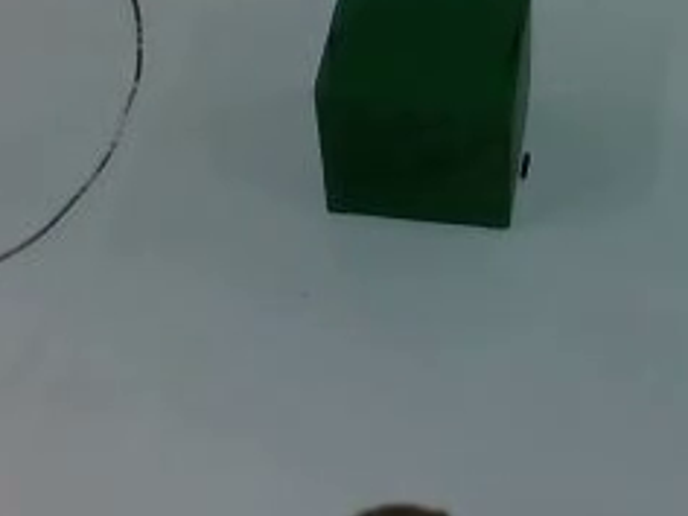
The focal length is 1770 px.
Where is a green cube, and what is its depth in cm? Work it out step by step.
Position in the image: (427, 91)
Endpoints: (316, 82), (525, 97)
Size in the image = √((525 − 316)² + (97 − 82)²) = 210 px
Real size ≈ 5.1 cm
Distance from the camera = focal length × real size / size in the image = 1770 × 5.1 / 210 = 43.0 cm
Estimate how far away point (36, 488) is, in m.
0.417
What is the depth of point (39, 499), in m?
0.415
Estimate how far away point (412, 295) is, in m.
0.452
